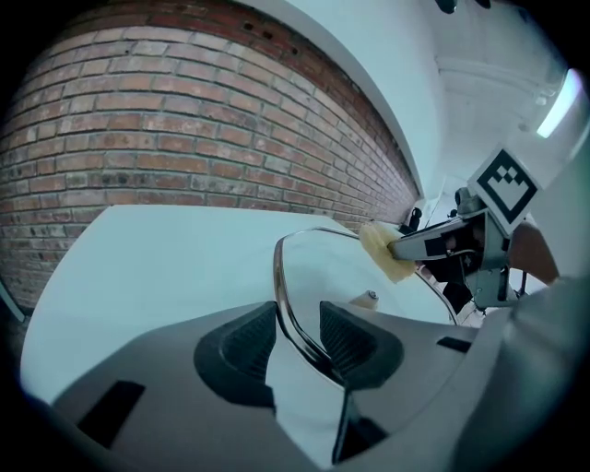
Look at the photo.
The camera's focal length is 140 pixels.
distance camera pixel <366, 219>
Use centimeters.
122.1 centimetres.

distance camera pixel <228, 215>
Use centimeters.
35.4 centimetres.

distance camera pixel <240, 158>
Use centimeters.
42.8 centimetres.

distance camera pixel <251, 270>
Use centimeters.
21.4 centimetres.

